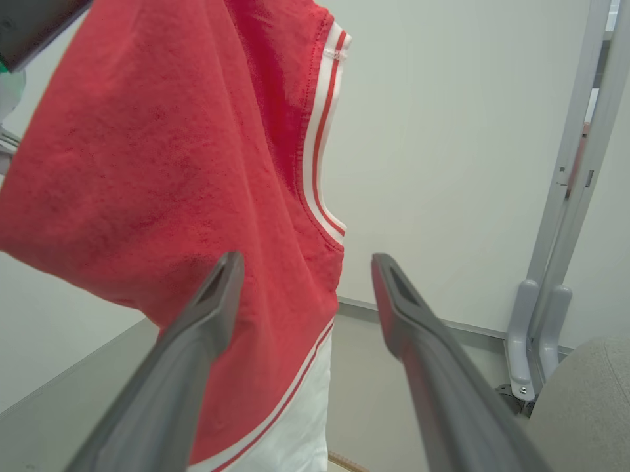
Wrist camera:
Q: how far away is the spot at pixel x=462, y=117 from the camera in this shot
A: 28 inches
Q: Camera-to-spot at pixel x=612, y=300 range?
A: 28 inches
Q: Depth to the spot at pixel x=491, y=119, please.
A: 27 inches
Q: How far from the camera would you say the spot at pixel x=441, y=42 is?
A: 27 inches
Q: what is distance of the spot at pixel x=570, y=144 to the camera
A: 26 inches
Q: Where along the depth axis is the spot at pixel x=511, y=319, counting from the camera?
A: 31 inches
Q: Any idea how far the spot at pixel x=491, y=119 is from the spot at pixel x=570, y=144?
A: 6 inches
